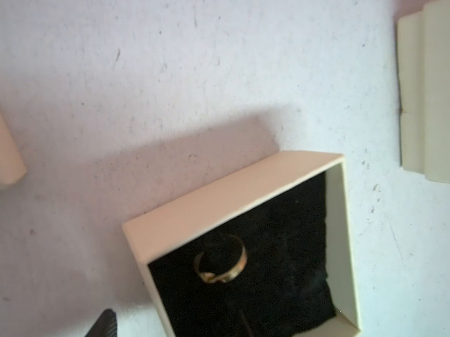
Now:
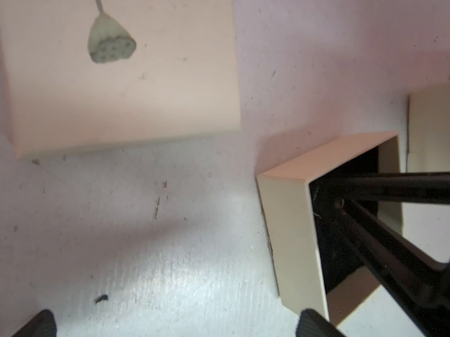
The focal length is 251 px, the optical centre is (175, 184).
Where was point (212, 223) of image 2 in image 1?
[59, 292]
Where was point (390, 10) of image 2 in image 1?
out of view
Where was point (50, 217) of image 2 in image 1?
out of view
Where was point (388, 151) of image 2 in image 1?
moved
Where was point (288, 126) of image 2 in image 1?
[165, 128]
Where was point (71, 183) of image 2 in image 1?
out of view
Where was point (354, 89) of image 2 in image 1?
[288, 41]
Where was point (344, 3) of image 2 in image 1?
out of view
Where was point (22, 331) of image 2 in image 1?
on the gripper
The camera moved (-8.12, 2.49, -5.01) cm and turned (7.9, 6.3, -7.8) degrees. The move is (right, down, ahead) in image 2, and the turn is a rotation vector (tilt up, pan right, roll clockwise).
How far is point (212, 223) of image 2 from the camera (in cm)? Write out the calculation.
Same point in image 1: (59, 292)
Lens distortion: small, but non-square pixels can throw off triangulation
Depth ≈ 13.6 cm
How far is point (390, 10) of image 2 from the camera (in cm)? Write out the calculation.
Same point in image 1: out of view, so can't triangulate
Depth ≈ 18.5 cm
